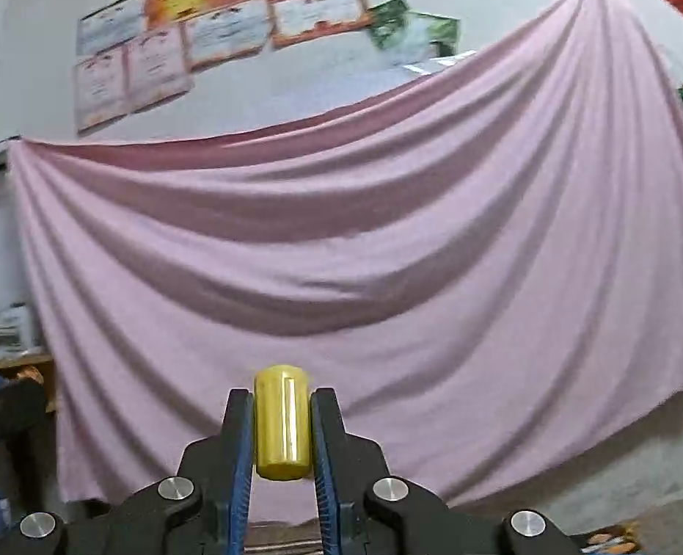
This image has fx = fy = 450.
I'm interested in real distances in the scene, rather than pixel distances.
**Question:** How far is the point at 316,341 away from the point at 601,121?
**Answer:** 35.5 in

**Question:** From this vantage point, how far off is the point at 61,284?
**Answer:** 39.8 in

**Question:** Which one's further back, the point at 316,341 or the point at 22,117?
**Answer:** The point at 22,117

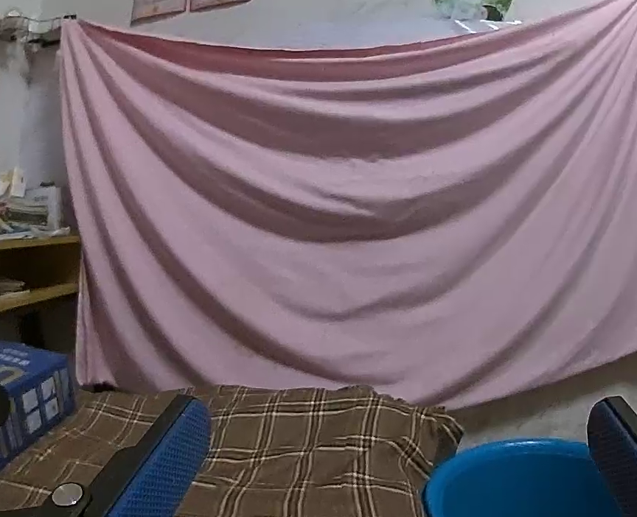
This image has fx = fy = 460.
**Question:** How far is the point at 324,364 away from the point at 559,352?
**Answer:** 24.2 in

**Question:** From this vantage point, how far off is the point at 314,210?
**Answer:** 44.0 in

